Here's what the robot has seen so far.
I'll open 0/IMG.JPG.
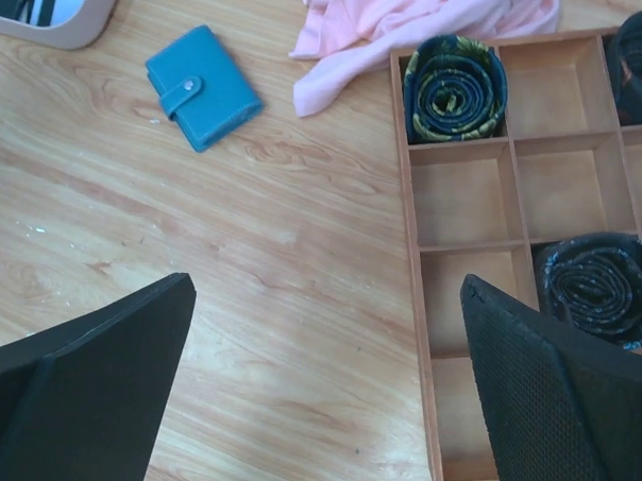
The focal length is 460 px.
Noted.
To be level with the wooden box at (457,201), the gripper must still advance 19.4 cm.
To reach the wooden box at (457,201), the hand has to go right.
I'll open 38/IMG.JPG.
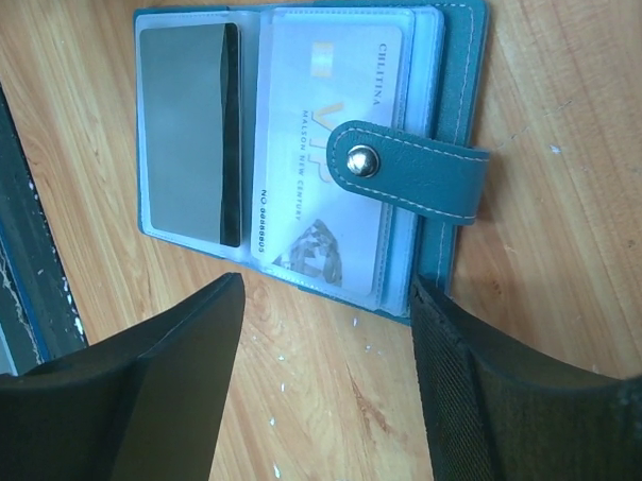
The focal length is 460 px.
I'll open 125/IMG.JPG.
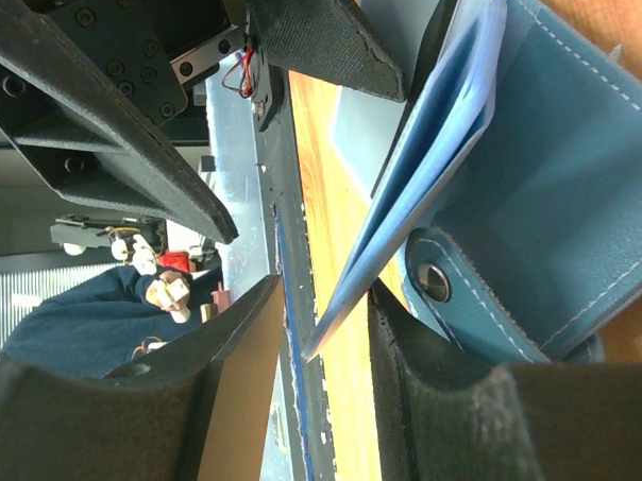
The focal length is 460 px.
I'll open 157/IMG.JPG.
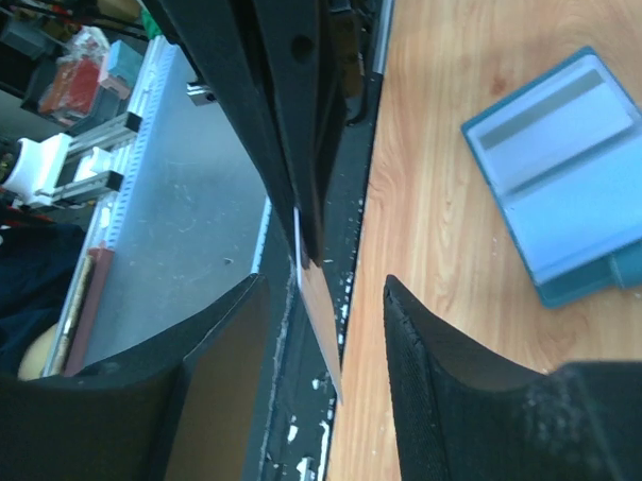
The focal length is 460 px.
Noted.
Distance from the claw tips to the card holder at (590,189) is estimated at 20.7 cm.
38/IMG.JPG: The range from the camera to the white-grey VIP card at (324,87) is 14.8 cm.
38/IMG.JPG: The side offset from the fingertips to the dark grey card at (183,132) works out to 5.8 cm left.
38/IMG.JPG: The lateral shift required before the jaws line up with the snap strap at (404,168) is 2.4 cm right.
